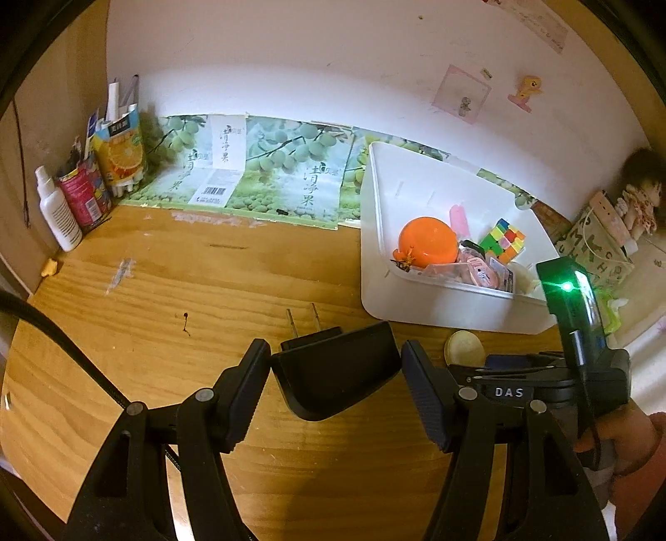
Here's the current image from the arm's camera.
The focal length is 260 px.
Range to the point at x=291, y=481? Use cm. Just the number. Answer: 15.4
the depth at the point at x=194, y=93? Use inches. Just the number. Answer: 10.0
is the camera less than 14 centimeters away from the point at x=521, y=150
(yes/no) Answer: no
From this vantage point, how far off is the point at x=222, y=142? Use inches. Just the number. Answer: 12.8
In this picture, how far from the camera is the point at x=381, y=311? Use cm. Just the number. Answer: 24.1
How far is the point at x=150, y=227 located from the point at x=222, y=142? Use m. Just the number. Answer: 0.167
